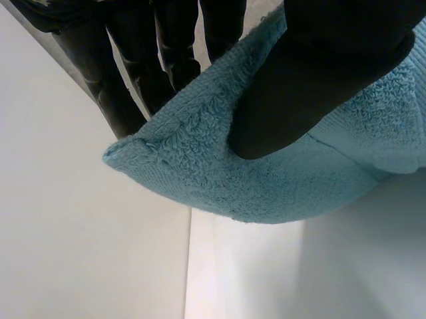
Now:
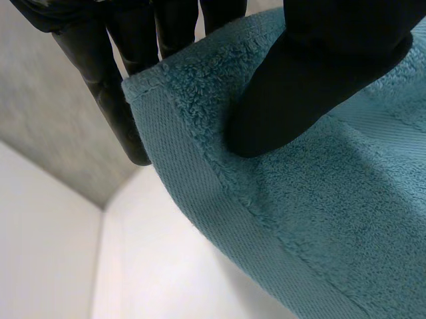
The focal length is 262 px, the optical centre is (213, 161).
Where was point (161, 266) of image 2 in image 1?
[259, 254]
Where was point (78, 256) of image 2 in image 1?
[174, 236]
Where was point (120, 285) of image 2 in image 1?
[214, 266]
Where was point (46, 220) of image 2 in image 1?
[151, 201]
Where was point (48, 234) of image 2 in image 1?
[154, 213]
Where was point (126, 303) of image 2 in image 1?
[223, 281]
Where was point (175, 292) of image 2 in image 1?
[276, 277]
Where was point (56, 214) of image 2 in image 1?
[158, 198]
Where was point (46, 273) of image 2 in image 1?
[154, 244]
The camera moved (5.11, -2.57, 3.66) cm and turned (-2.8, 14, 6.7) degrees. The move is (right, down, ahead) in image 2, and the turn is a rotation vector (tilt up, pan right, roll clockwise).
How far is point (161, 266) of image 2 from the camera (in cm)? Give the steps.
In image 1: (259, 254)
Lens distortion: small
Without the rotation = (259, 254) rotated by (2.8, -14, -6.7) degrees = (204, 236)
Shift in x = 204 - 161 = 43 px
Pixels from centre = 204 - 213 = -9 px
Depth = (focal length × move right - pixels from centre × move ahead) / shift = (262 × 5.11 - (-9) × 3.66) / 43 = (1338.82 - (-32.94)) / 43 = 1371.76 / 43 = 31.9 cm
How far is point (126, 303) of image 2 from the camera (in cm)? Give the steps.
In image 1: (223, 281)
Lens distortion: small
Without the rotation = (223, 281) rotated by (2.8, -14, -6.7) degrees = (172, 269)
Shift in x = 172 - 126 = 46 px
Pixels from centre = 172 - 213 = -41 px
Depth = (focal length × move right - pixels from centre × move ahead) / shift = (262 × 5.11 - (-41) × 3.66) / 46 = (1338.82 - (-150.06)) / 46 = 1488.88 / 46 = 32.4 cm
